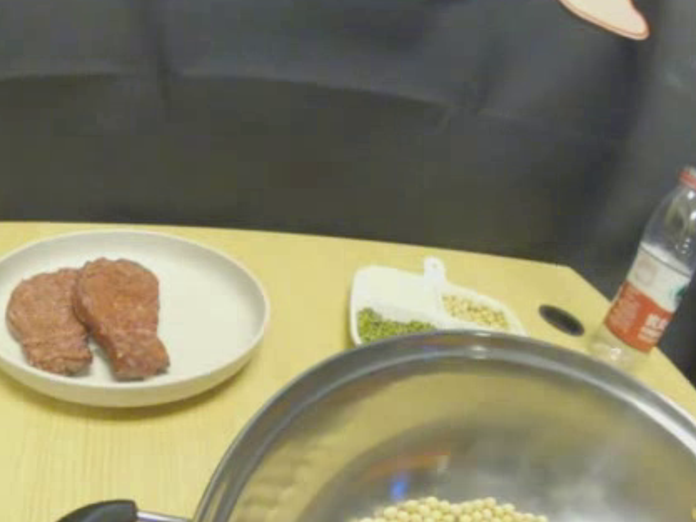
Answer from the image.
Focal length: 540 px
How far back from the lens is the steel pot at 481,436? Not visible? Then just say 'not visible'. 23.9 centimeters
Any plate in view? yes
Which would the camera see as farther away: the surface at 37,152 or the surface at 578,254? the surface at 578,254
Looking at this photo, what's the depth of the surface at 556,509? 23.3 centimeters
